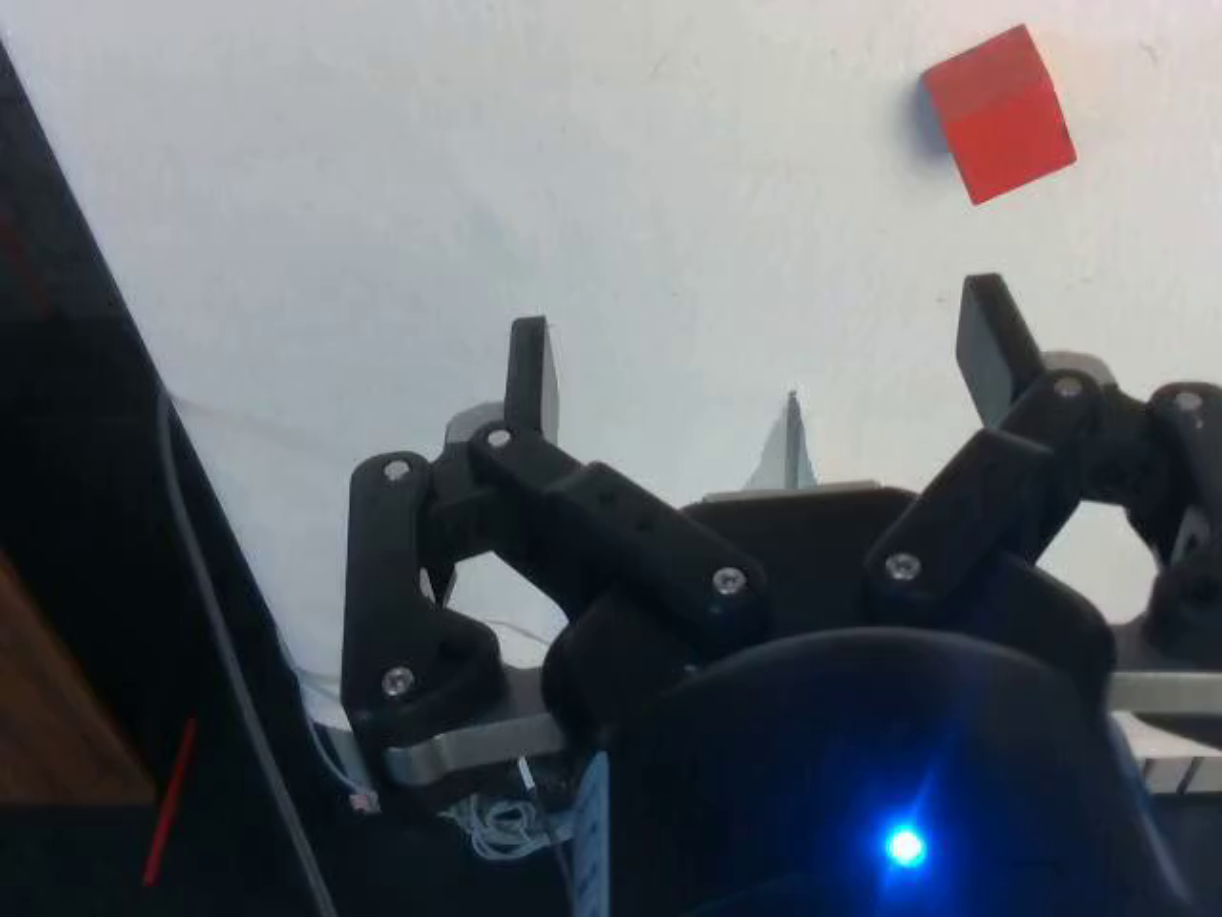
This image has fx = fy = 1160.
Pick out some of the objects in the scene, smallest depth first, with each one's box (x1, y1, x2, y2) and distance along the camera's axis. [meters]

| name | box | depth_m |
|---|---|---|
| red cube | [924, 25, 1077, 204] | 0.510 |
| coiled white cable | [441, 795, 573, 862] | 1.080 |
| red stick | [143, 716, 197, 886] | 1.148 |

